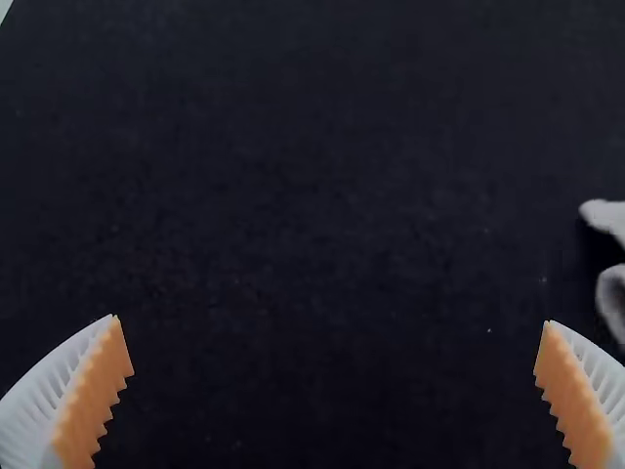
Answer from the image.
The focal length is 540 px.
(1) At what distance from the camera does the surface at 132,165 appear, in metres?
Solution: 0.227 metres
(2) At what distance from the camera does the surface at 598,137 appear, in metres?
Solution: 0.267 metres
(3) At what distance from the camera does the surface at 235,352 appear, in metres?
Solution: 0.188 metres
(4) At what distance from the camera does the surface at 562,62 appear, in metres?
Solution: 0.303 metres
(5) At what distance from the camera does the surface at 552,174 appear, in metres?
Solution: 0.247 metres
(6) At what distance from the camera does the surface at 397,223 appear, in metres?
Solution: 0.223 metres
